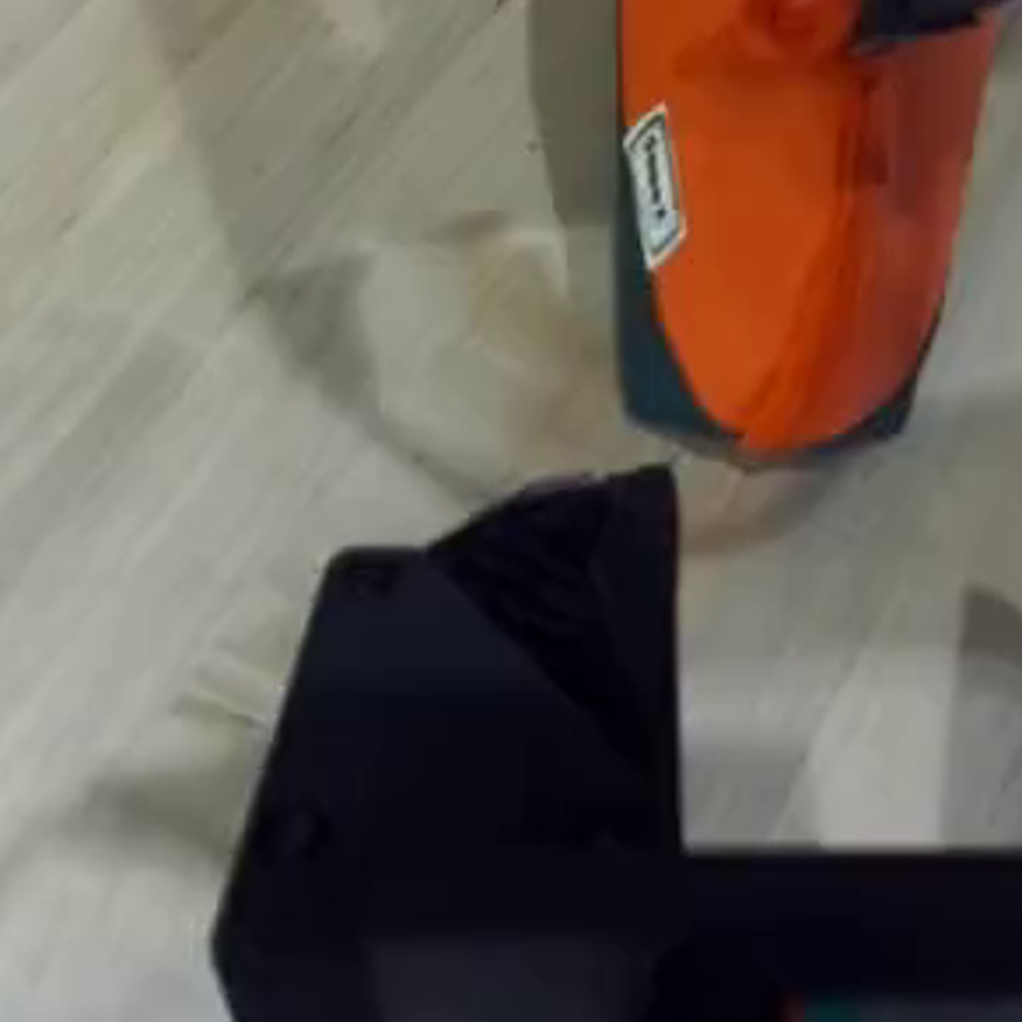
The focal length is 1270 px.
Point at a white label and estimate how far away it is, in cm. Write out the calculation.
Pixel: (649, 152)
Endpoints: (643, 119), (665, 258)
Span in the image = sqrt((665 - 643)^2 + (258 - 119)^2) = 141 px
Actual span ≈ 3.5 cm
Depth = focal length * actual span / span in the image = 1270 * 3.5 / 141 = 31.5 cm
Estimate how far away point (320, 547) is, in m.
0.316
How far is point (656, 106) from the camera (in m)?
0.310
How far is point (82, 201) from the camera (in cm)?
33.6
